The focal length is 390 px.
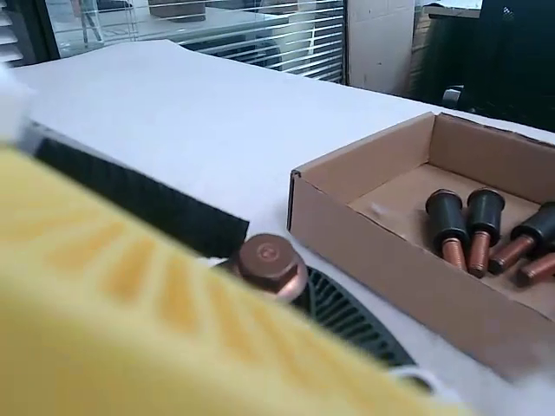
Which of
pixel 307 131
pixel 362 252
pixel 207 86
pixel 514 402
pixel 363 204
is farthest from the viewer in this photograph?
pixel 207 86

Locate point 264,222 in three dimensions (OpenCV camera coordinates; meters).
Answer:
(-0.012, 0.008, 0.232)

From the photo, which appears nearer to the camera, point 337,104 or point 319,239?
point 319,239

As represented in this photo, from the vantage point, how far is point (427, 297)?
0.558ft

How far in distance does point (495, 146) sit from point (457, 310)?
0.508ft

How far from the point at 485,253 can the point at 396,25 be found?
1.02m

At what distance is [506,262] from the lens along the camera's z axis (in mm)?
197

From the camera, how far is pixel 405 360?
0.278 feet

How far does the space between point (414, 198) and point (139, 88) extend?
29.6cm

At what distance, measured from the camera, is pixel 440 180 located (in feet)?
0.92

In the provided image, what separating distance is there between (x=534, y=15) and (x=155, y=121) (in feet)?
1.97

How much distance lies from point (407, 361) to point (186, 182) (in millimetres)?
208

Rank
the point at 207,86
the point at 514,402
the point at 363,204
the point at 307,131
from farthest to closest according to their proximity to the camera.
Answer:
the point at 207,86 → the point at 307,131 → the point at 363,204 → the point at 514,402

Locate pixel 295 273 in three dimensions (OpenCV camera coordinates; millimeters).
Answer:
(3, 19, 112)

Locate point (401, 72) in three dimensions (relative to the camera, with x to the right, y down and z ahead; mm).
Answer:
(348, -406, 1168)

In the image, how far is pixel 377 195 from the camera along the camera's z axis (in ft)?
0.84

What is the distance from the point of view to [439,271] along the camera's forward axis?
16.1 cm

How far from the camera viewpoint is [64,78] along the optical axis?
1.367 feet

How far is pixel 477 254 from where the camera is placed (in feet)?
0.65

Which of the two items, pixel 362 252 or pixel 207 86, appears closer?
pixel 362 252

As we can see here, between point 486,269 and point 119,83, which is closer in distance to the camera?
point 486,269

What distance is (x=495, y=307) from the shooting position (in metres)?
0.15

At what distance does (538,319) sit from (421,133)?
0.563ft
